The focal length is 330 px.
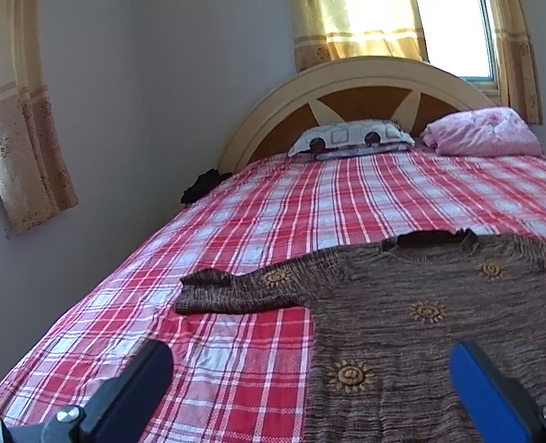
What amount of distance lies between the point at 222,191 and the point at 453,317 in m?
1.126

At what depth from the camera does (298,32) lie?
1.747 m

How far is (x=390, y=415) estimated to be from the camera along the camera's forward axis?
0.267m

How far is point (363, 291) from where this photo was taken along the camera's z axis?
492 mm

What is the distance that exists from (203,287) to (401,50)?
1.800m

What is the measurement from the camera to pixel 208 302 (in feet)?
1.757

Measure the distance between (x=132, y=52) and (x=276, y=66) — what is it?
3.376 ft

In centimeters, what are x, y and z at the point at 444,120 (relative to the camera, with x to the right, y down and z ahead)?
(85.5, -53.4, 146.5)

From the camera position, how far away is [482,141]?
4.141ft

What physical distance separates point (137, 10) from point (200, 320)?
238.1 cm

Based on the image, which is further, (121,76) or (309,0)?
(121,76)

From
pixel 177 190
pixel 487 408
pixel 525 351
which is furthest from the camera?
pixel 177 190

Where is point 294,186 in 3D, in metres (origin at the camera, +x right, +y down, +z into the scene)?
(0.081, -0.133, 1.242)

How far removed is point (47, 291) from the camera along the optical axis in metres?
1.205

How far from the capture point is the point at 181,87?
2051 millimetres

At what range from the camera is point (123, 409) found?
7.4 cm

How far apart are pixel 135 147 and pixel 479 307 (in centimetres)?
208.3

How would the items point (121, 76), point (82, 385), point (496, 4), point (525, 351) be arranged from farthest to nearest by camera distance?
1. point (121, 76)
2. point (496, 4)
3. point (82, 385)
4. point (525, 351)

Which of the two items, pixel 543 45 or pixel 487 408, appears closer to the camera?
pixel 487 408

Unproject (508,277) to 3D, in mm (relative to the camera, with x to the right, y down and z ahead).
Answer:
(369, 83, 420)

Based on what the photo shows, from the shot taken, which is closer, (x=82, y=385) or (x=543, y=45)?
(x=82, y=385)

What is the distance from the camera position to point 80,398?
35.4cm

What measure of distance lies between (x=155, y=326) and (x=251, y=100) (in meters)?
1.760
